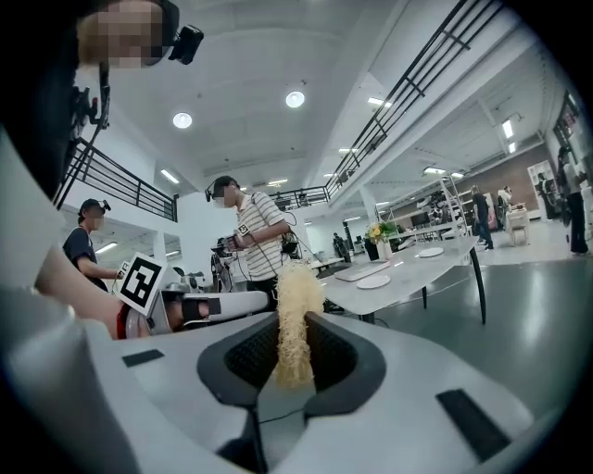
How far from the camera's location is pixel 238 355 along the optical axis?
5.4cm

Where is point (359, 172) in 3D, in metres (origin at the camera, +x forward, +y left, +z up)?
(3.652, -1.832, 1.974)

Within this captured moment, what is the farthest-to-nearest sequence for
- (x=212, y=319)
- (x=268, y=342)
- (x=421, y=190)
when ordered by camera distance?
(x=421, y=190)
(x=212, y=319)
(x=268, y=342)

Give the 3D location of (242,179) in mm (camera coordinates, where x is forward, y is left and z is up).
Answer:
(6071, 2536, 2891)

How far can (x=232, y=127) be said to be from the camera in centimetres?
362.2

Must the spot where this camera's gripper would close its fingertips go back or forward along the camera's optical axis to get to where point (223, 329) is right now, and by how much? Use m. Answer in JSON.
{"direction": "back", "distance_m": 0.038}

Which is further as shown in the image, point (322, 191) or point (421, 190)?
point (322, 191)

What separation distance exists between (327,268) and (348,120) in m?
4.588

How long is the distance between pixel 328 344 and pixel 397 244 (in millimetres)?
4089

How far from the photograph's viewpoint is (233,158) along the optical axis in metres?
5.068

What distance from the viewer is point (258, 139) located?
4.400m

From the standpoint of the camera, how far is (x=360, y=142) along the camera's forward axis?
134.33 inches

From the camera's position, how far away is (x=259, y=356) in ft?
0.232

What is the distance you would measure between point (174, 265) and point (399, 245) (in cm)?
618.9

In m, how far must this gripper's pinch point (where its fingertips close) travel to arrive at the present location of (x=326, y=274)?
1.582

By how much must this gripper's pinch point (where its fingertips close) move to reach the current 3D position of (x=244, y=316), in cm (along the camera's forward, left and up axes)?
(4.4, 5.5, -3.8)

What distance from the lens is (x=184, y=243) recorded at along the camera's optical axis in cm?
340.0

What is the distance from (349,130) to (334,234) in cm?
394.4

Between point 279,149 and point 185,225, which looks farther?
point 279,149

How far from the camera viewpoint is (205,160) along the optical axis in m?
4.650

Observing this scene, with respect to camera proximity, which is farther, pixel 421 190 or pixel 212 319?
pixel 421 190

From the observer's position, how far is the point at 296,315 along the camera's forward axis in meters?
0.098

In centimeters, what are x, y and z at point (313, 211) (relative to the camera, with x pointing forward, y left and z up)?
(563.5, -71.7, 117.8)

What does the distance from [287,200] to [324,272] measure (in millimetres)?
4600

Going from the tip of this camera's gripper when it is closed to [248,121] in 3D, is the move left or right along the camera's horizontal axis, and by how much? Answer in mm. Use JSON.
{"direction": "left", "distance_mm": 1507}

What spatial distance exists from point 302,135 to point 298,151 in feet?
2.696

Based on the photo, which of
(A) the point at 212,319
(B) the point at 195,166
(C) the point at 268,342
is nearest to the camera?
(C) the point at 268,342
